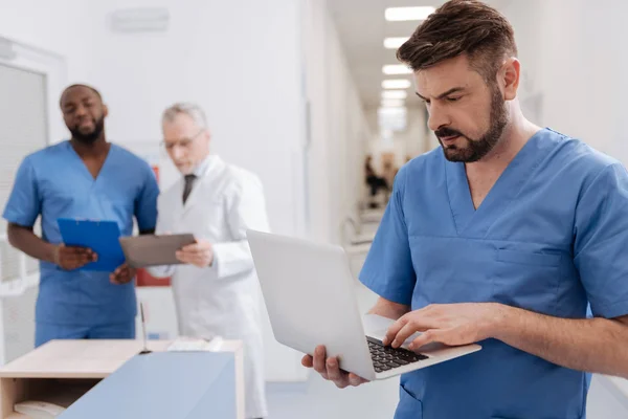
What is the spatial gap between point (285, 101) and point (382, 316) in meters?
2.34

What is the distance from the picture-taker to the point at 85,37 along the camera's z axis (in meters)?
3.36

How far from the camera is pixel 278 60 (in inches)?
131

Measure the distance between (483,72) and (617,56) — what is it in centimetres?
232

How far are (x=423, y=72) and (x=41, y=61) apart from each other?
265 centimetres

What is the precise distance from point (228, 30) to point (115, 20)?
26.7 inches

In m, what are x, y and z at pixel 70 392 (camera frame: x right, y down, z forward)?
(-0.88, 0.66, 2.04)

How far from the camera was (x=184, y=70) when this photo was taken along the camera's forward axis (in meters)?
3.40

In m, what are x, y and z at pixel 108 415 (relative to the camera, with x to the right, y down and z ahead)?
(-0.47, 0.47, 1.30)

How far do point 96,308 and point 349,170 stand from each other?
5.78m

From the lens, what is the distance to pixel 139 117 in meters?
3.43

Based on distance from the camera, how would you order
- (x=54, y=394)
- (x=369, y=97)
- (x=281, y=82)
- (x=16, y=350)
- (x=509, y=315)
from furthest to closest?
1. (x=369, y=97)
2. (x=281, y=82)
3. (x=16, y=350)
4. (x=54, y=394)
5. (x=509, y=315)

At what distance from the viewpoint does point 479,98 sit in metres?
1.01

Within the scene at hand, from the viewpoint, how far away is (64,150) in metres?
2.37

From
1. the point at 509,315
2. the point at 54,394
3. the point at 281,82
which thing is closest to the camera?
the point at 509,315

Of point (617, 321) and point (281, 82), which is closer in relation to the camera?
point (617, 321)

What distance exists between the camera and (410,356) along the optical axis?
0.94 metres

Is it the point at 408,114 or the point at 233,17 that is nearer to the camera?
the point at 233,17

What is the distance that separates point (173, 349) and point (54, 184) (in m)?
0.95

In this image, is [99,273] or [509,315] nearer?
[509,315]

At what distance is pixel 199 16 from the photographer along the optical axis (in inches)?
133

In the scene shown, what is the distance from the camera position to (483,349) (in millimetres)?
1036

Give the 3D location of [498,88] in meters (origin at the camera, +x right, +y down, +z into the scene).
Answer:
(0.33, -0.22, 1.01)
